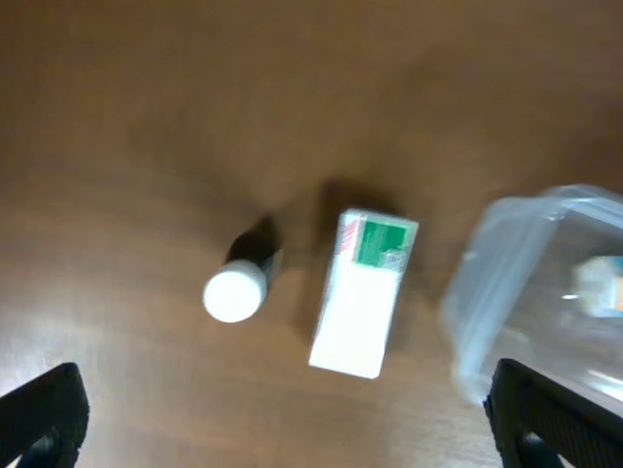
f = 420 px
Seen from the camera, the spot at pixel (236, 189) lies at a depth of 33 centimeters.
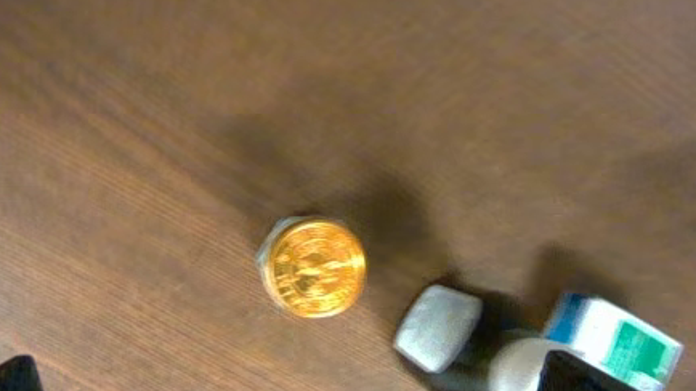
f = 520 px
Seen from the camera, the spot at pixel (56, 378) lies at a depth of 23 centimeters.
